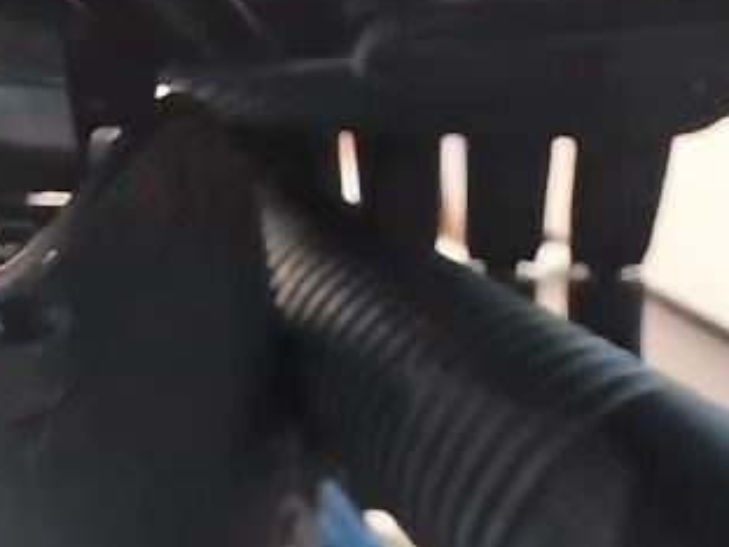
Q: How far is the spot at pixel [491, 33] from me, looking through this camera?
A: That's 63 mm.
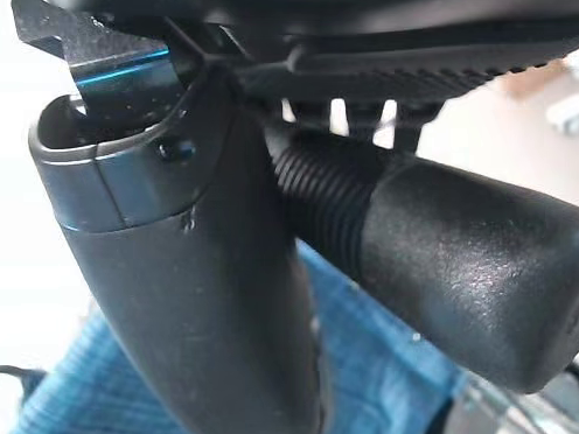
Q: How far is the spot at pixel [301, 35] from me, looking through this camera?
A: That's 54 mm.
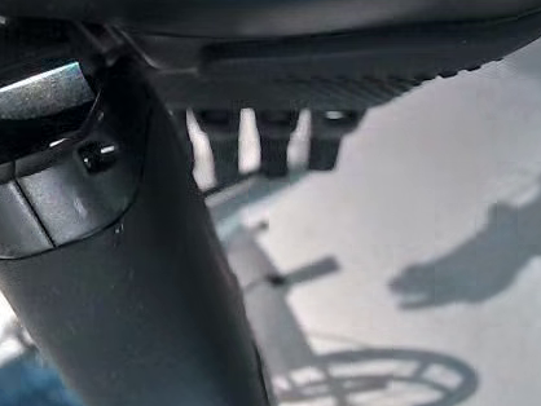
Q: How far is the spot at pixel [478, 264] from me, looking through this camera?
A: That's 604 mm.
